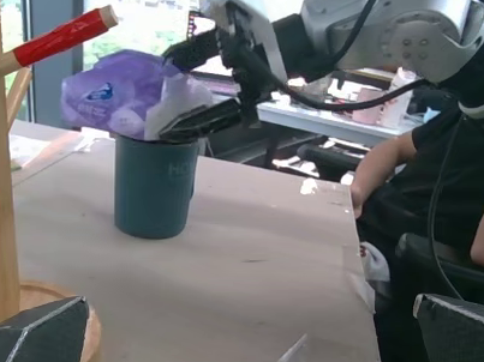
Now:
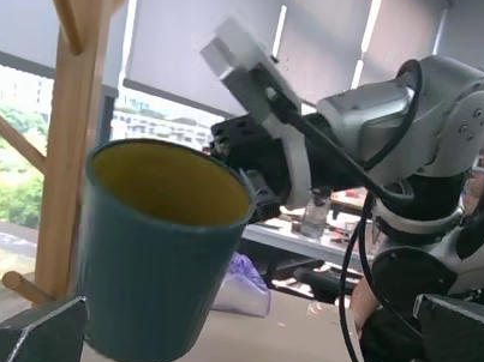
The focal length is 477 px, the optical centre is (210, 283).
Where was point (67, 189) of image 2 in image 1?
out of view
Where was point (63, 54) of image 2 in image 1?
out of view
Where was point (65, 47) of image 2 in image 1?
out of view
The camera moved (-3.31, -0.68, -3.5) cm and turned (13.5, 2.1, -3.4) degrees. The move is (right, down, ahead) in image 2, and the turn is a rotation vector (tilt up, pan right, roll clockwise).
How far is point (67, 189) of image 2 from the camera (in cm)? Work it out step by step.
Same point in image 1: out of view, so can't triangulate
Depth by eye ≈ 26.6 cm
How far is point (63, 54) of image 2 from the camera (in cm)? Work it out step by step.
Same point in image 1: out of view, so can't triangulate
Depth by eye ≈ 25.5 cm
